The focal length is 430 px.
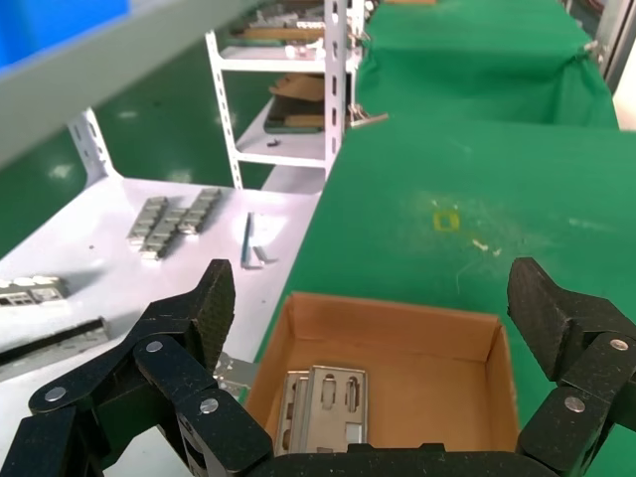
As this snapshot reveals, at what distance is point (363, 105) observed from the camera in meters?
1.223

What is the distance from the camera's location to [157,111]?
2.738m

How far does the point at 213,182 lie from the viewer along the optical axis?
2101 mm

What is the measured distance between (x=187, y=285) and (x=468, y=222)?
399 mm

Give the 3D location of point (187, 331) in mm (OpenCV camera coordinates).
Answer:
(-35, 25, 118)

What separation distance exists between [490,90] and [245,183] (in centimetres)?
119.9

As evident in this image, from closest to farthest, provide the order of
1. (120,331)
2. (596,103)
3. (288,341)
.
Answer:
(288,341) < (120,331) < (596,103)

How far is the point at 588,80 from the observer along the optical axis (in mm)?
1072

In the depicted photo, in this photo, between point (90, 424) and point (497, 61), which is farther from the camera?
point (497, 61)

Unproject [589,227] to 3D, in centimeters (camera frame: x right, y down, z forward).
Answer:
(32.9, -1.4, 50.4)

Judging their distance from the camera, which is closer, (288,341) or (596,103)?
(288,341)

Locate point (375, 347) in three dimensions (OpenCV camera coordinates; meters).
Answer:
(0.052, 0.099, 0.388)

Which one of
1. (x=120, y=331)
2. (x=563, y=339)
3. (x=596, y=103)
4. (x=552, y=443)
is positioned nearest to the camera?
(x=552, y=443)

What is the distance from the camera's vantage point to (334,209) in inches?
21.84

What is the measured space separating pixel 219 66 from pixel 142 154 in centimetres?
112.9

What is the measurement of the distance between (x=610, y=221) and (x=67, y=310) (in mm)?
720

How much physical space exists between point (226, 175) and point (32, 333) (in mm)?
1627

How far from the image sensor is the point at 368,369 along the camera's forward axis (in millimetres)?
372

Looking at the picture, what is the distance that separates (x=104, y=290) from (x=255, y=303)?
22.5cm

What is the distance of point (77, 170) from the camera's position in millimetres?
2365

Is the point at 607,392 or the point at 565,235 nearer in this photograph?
the point at 607,392

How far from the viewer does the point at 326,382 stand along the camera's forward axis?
1.149ft

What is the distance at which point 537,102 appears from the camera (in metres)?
1.153
